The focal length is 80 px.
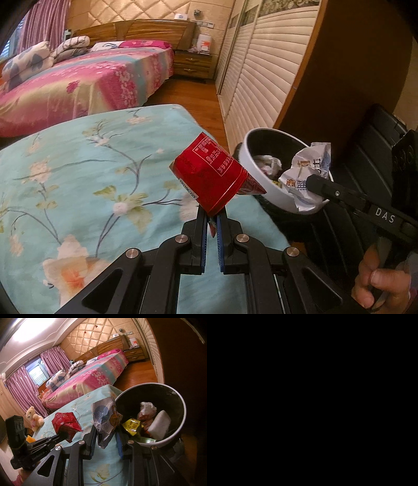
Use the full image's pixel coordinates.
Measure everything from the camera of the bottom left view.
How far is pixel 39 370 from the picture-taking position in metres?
2.213

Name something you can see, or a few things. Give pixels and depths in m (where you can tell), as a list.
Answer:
- yellow packet [131,425]: 0.199 m
- teddy bear [34,419]
- red packet [65,422]: 0.151 m
- white block [160,425]: 0.169 m

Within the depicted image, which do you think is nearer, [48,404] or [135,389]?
[135,389]

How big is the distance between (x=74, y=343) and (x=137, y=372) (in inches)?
97.56

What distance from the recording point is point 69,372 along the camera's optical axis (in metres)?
1.898

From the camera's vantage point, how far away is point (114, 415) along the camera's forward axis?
0.099 m

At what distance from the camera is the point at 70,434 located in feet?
0.535

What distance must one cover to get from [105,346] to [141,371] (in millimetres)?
1380

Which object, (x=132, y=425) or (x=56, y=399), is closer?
(x=132, y=425)

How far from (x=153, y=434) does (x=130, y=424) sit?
6.9 cm

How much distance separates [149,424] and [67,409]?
17.30 inches

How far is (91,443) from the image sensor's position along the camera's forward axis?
3.08 inches

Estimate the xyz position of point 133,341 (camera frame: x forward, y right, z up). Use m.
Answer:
(1.492, 0.760, 1.708)

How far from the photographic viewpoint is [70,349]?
2.345 m

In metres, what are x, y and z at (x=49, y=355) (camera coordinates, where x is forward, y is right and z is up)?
(1.961, -1.966, 1.837)

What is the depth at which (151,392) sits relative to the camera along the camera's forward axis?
0.225 m

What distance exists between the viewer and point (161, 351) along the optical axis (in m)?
0.193
